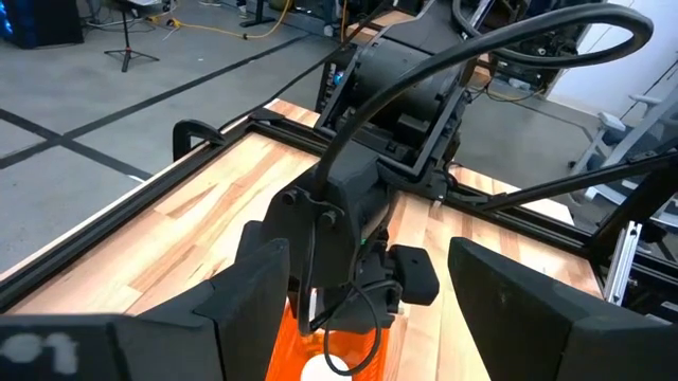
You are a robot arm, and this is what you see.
**State the lateral offset of the white cap with respect to the gripper tips.**
From here, 33 mm to the left.

**For the white cap, give the up-or-down offset from the gripper's boresight in the wrist image.**
Roughly 195 mm down.

**Quick check: fingertips to the white cap, along the approach axis, how far?**
Close to 141 mm.

